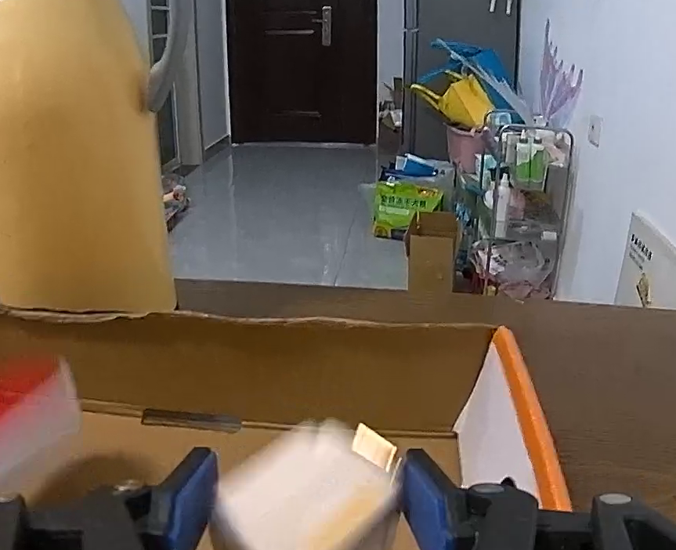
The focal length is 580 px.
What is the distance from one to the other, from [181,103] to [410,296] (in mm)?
3643

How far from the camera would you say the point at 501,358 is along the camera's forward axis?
25.8 centimetres

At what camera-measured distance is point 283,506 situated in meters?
0.110

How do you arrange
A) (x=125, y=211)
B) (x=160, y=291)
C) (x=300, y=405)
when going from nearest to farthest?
1. (x=300, y=405)
2. (x=125, y=211)
3. (x=160, y=291)

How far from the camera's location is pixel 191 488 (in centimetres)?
10.7

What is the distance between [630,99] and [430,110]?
1.497 m

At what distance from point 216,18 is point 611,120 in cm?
349.0

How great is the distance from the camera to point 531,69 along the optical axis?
7.625 ft

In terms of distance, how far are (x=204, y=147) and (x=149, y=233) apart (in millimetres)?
3902

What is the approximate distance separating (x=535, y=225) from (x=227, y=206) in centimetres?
190.2

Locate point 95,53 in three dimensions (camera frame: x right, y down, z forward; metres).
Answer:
(-0.149, -0.142, 0.325)

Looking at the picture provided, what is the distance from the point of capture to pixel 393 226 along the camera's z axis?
8.542 ft

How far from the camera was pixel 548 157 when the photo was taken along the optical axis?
1723 millimetres

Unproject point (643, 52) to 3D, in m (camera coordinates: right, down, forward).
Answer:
(0.740, -0.550, 1.203)

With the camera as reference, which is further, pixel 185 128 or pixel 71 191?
pixel 185 128

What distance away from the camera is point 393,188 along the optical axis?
8.500 feet

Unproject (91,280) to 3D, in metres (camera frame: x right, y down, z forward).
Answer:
(-0.164, 0.001, 0.364)

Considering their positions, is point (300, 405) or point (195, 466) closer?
point (195, 466)

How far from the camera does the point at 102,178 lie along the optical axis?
35.0 cm

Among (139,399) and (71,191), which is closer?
(139,399)

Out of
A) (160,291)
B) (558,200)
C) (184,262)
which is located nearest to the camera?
(160,291)

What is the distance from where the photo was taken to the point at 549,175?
69.01 inches

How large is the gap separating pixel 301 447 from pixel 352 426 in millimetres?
185
